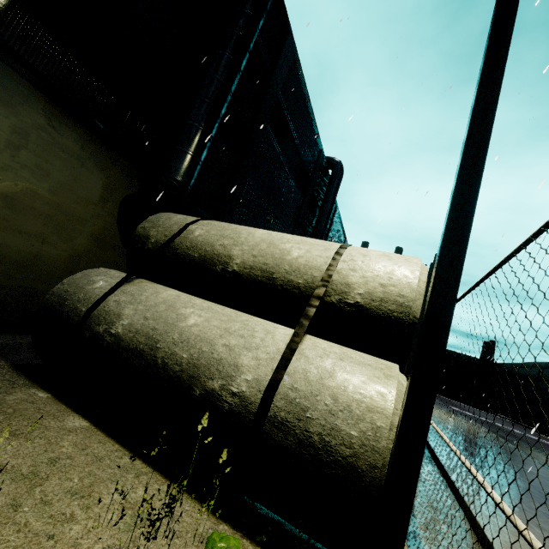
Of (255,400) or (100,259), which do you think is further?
(100,259)

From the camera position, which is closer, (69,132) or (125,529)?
(125,529)

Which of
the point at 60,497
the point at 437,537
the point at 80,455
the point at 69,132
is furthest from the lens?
the point at 69,132

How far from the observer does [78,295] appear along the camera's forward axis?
4.49 m

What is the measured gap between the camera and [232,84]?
27.2 feet

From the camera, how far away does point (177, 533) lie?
2365 mm

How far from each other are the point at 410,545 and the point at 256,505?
199 centimetres

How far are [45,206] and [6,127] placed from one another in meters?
1.56

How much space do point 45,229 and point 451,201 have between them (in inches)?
305

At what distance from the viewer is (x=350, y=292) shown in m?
3.90

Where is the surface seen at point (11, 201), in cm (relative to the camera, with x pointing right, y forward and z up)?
(-535, 559, 149)

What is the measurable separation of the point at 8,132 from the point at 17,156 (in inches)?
16.9

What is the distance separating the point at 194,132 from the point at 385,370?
7.60 m

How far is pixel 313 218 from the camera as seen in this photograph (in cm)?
2262

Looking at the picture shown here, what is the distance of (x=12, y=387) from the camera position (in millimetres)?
3785

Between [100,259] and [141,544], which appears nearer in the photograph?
[141,544]

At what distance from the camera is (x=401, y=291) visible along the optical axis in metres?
3.71

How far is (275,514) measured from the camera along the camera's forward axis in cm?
289

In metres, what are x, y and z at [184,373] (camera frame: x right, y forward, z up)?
(-1.09, 3.30, -1.19)

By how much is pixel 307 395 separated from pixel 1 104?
24.3ft

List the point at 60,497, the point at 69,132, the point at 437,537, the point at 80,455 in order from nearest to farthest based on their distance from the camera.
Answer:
the point at 60,497 < the point at 80,455 < the point at 437,537 < the point at 69,132

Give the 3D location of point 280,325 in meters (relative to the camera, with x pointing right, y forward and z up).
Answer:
(0.10, 4.12, -0.77)

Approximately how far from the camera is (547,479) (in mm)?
8898
